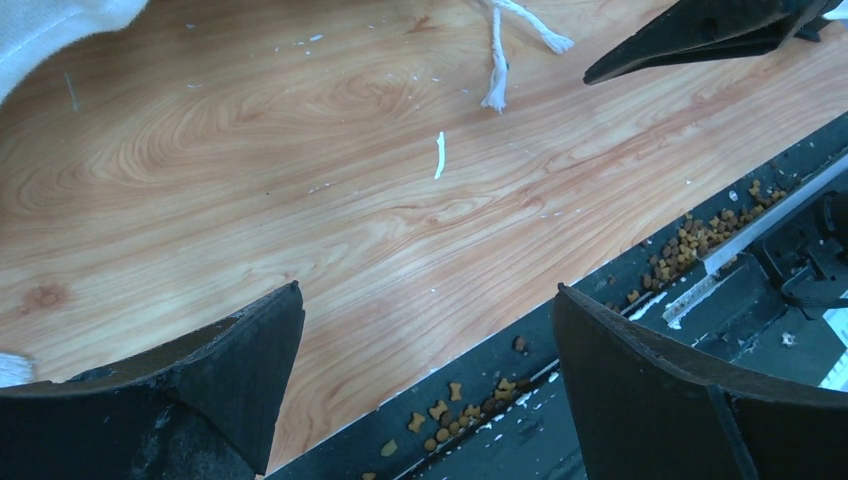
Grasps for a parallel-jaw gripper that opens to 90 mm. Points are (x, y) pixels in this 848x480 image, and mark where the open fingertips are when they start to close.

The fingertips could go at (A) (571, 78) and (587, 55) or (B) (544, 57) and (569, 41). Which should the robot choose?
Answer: B

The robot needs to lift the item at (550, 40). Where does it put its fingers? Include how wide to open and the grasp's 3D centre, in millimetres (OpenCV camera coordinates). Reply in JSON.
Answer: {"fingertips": [[541, 56], [562, 33]], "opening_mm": 35, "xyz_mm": [92, -152, 327]}

